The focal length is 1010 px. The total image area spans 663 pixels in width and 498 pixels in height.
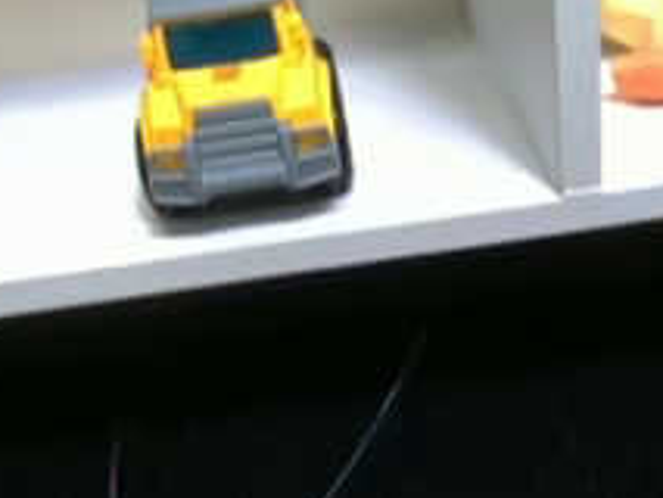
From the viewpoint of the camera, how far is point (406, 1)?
46.3 centimetres

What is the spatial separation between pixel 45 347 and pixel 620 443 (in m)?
0.25

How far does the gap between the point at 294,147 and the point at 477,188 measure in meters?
0.06

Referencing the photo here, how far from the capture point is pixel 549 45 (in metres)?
0.28

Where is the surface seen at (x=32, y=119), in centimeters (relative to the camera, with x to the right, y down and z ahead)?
(-11.8, -5.1, 41.7)

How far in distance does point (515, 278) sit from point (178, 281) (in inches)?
7.36

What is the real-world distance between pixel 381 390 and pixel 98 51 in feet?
0.68

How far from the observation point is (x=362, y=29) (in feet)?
1.50

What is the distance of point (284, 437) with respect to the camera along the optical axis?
37.0 cm

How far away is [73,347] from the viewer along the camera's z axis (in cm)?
44.6

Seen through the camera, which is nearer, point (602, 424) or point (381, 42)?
point (602, 424)

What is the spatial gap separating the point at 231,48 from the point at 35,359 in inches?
7.89

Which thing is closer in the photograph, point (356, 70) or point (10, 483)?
point (10, 483)

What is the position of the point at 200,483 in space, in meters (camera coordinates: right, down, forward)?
(-0.045, 0.083, 0.354)

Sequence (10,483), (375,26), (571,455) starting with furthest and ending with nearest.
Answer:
1. (375,26)
2. (10,483)
3. (571,455)

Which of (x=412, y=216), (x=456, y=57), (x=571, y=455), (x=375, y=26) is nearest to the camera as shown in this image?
(x=412, y=216)

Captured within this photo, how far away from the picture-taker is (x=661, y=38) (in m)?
0.36

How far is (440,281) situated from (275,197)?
151 millimetres

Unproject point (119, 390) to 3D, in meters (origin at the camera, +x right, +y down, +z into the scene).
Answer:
(-0.085, 0.058, 0.413)

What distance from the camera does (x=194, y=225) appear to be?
0.32 meters

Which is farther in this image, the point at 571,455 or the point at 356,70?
the point at 356,70

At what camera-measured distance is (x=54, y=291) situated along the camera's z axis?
0.996 feet

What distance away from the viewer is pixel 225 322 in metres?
0.44
